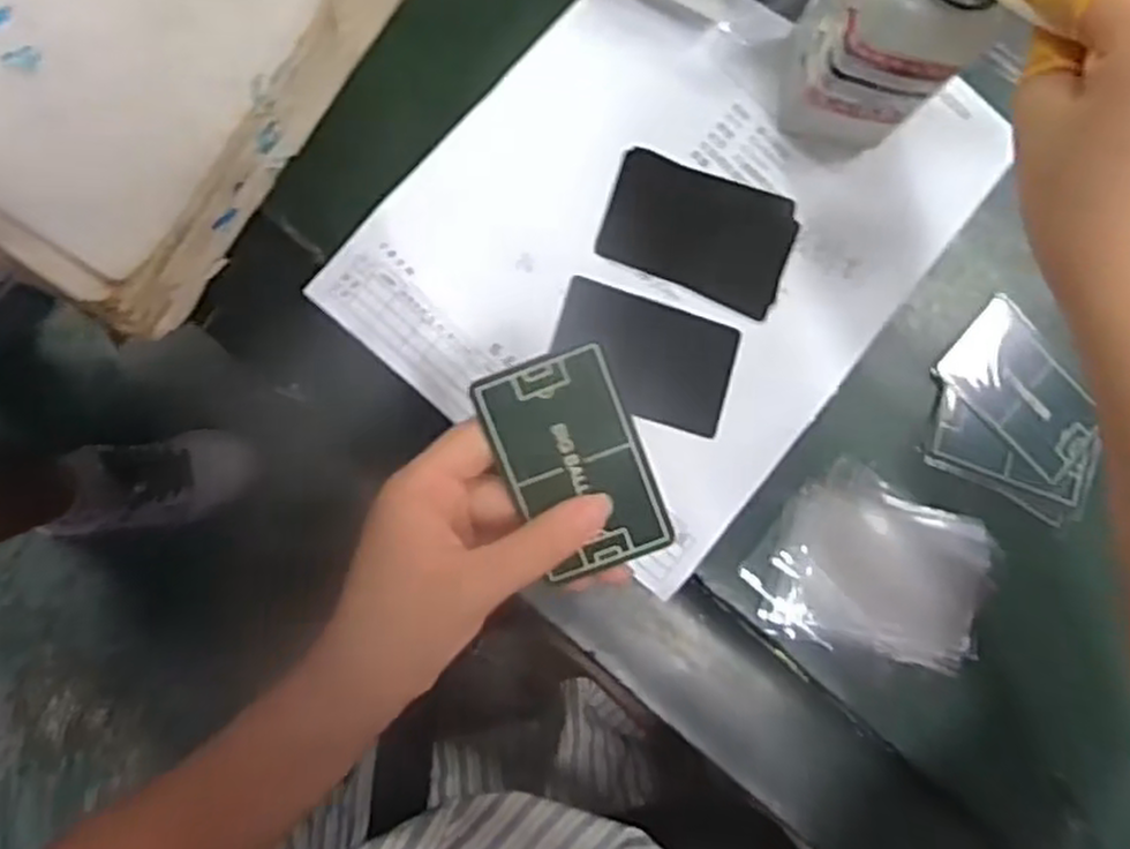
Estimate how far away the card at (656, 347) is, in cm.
40.1
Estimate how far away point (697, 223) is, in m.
0.41
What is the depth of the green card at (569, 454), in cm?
32.5
